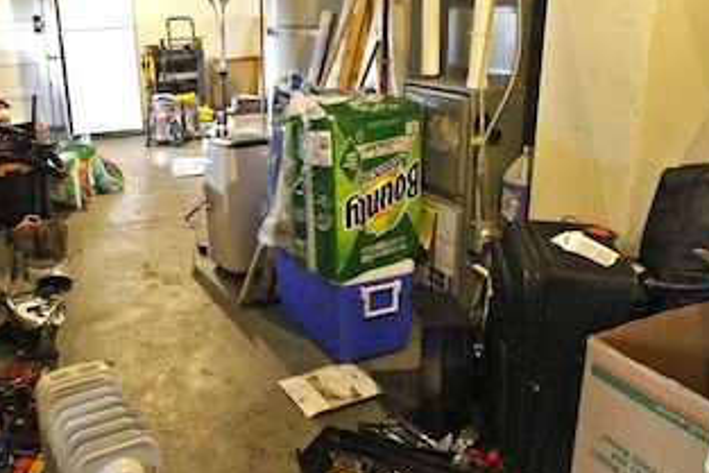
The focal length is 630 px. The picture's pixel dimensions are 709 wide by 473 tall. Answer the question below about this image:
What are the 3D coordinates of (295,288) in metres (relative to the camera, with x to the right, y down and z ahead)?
(-0.27, 0.21, 2.74)

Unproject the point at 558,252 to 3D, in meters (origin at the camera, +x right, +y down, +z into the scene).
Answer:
(0.54, 0.03, 1.84)

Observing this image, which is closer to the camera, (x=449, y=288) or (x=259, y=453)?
(x=259, y=453)

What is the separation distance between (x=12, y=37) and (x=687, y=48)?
708 cm

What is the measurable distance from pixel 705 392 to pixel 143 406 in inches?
67.2

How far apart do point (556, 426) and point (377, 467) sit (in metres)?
0.50

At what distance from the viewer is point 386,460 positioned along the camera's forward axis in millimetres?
1882

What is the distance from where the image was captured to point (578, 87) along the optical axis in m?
2.14

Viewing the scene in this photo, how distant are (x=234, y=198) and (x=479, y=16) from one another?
139cm

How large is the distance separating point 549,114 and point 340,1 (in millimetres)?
2124

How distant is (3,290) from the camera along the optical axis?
2.87 metres

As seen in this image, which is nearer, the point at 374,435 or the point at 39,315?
the point at 374,435

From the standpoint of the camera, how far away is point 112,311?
2894 mm

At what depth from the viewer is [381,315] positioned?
100 inches

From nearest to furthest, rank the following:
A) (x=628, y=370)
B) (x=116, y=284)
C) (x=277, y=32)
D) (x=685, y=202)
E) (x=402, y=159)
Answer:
1. (x=628, y=370)
2. (x=685, y=202)
3. (x=402, y=159)
4. (x=116, y=284)
5. (x=277, y=32)

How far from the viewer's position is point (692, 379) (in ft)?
5.51

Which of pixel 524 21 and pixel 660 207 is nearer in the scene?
pixel 660 207

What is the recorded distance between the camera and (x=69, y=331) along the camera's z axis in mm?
2687

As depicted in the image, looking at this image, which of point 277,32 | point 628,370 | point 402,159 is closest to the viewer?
point 628,370

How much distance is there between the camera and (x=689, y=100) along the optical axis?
1.99 metres

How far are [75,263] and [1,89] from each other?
4.69 metres

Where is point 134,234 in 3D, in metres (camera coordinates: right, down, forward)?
(-1.41, -0.02, 3.86)

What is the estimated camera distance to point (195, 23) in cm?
747
